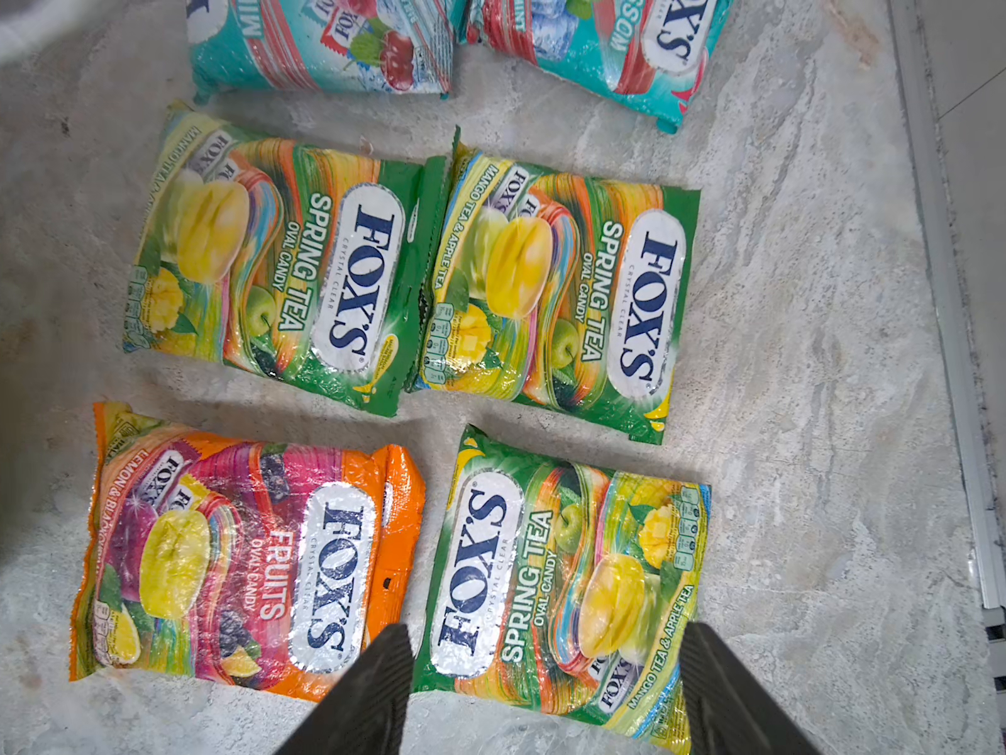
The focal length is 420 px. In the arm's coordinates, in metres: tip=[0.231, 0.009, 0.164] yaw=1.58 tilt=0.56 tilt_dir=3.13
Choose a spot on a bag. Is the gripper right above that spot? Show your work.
Bag: at (252, 548)
Where the gripper would land: (534, 534)
Offset right in the picture ≈ -0.141 m
Offset up in the picture ≈ -0.005 m
Picture right, in the arm's axes = (cos(yaw), sin(yaw)) = (cos(1.58), sin(1.58)) = (-0.009, 1.000)
Picture up, in the arm's axes = (-sin(yaw), cos(yaw)) = (-1.000, -0.009)
Move = offset right × picture right + offset up × picture up = -0.141 × (-0.009, 1.000) + (-0.005) × (-1.000, -0.009) = (0.006, -0.141) m
New position = tip + move = (0.231, 0.009) + (0.006, -0.141) = (0.237, -0.132) m
Length of the move = √(0.006² + (-0.141)²) = 0.141 m
Lined up (within 0.02 m)? 0.141 ≥ 0.02, so no
